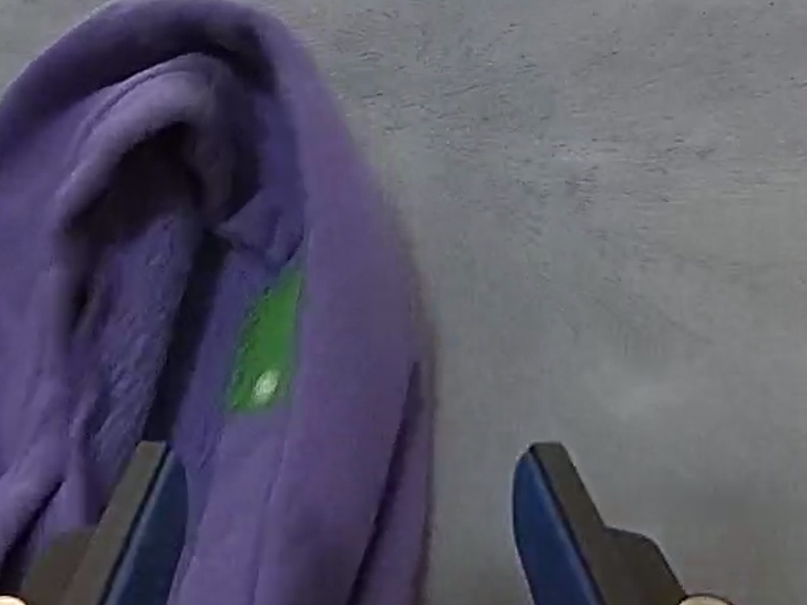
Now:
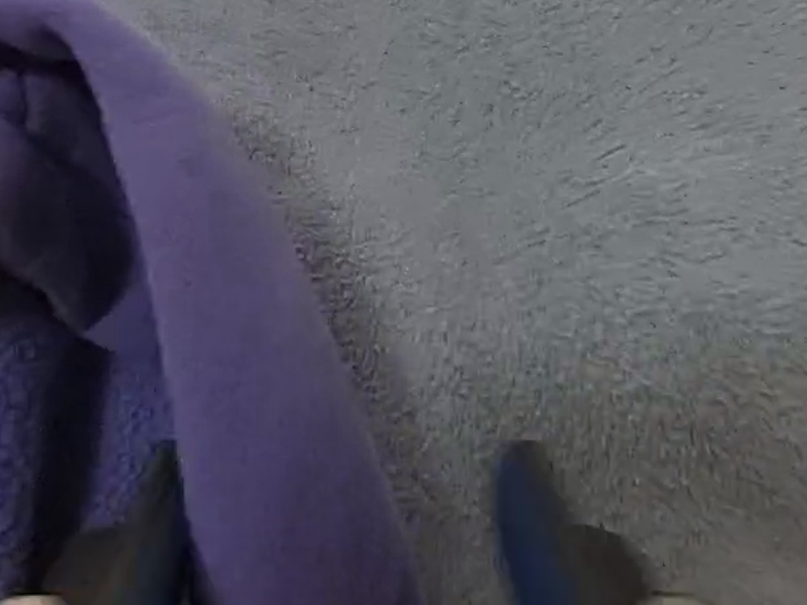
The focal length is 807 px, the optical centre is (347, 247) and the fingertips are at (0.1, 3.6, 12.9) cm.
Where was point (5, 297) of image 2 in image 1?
[176, 190]
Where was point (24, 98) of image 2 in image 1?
[211, 71]
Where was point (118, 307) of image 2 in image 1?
[247, 203]
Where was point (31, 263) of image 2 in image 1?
[207, 169]
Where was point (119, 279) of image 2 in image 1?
[246, 197]
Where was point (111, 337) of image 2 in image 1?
[234, 232]
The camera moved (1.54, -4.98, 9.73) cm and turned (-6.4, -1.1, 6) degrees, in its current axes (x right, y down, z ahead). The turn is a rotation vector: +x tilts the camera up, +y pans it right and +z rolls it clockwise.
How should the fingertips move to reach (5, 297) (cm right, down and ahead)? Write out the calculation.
In image 1: (176, 190)
Lens distortion: large, but it mostly cancels out here
Without the rotation = (176, 190) rotated by (6.4, 1.1, -6) degrees = (180, 117)
Shift in y = 117 - 297 = -180 px
Pixels from centre = 117 - 247 = -130 px
Depth = (focal length * move down - pixels from centre * move ahead) / shift = (807 * (-4.98) - (-130) * 9.73) / (-180) = (-4018.86 - (-1264.9)) / (-180) = -2753.96 / (-180) = 15.3 cm
Right of the camera: about -6.9 cm
Down from the camera: about 1.0 cm
Offset = (right, down, depth) - fingertips = (-6.9, 1.0, 15.3) - (0.1, 3.6, 12.9) = (-7.0, -2.6, 2.4) cm
Would the fingertips close on that exact spot? no
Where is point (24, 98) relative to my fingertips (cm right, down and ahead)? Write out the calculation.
In image 1: (211, 71)
Lens distortion: too large to triangulate
Depth: about 13.3 cm
Right of the camera: about -5.7 cm
Down from the camera: about -2.6 cm
Offset = (right, down, depth) - fingertips = (-5.7, -2.6, 13.3) - (0.1, 3.6, 12.9) = (-5.8, -6.2, 0.4) cm
Would the fingertips close on that exact spot? no
